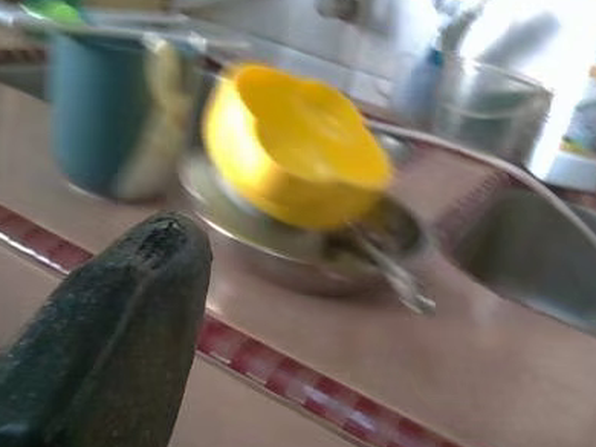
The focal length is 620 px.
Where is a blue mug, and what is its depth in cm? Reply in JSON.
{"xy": [123, 92], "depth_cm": 32.8}
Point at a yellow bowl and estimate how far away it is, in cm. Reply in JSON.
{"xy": [289, 141], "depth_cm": 36.8}
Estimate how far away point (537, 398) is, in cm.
28.0
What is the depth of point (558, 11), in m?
0.690
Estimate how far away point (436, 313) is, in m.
0.330
